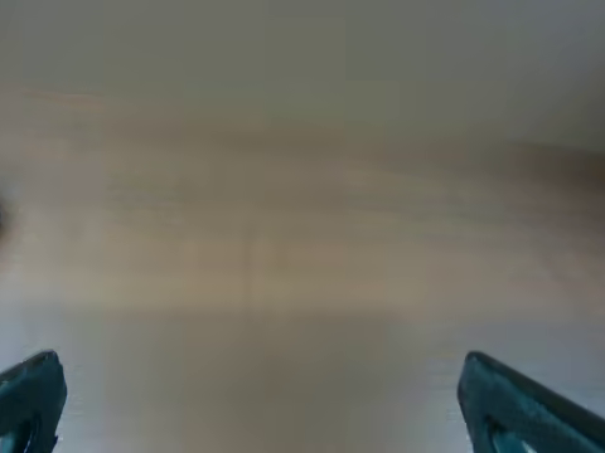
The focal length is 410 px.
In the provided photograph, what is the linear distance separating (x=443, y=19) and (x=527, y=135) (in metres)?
0.300

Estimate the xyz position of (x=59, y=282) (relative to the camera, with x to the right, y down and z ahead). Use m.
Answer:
(-0.204, 0.047, 0.325)

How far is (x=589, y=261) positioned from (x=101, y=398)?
0.571m

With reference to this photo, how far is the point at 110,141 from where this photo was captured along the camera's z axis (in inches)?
19.42

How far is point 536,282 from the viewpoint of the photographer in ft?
1.587

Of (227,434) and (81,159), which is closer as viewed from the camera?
(227,434)

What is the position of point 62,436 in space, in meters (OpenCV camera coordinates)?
(-0.152, 0.133, 0.243)

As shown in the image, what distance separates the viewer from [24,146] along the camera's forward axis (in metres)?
0.446

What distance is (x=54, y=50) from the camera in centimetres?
52.6

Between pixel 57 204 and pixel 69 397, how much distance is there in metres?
0.210

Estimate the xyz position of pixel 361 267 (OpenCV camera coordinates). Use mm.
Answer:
(59, 42, 430)

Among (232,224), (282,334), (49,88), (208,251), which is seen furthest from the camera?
(49,88)

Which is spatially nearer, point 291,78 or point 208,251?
point 208,251

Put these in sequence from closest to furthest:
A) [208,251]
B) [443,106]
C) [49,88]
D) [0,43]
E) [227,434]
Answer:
[227,434] → [208,251] → [0,43] → [49,88] → [443,106]

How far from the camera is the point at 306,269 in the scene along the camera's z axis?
409 millimetres

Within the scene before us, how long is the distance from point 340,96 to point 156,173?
0.330 meters

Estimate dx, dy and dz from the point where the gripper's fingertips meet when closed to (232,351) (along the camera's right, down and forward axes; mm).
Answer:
(-46, 65, 225)

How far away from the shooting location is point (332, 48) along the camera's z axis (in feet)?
1.970

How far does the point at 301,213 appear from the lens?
474 millimetres

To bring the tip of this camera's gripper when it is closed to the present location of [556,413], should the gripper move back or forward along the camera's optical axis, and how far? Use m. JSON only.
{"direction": "back", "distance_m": 0.025}

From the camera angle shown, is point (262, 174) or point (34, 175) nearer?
point (34, 175)

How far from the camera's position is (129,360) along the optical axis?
0.291 meters

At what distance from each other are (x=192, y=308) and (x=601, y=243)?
554 mm

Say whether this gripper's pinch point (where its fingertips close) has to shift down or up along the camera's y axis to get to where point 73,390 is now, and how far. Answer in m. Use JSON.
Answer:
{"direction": "down", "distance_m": 0.079}

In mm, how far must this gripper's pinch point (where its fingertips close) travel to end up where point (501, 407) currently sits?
50

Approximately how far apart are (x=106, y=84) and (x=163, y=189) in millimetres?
242

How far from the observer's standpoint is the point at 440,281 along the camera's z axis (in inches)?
17.52
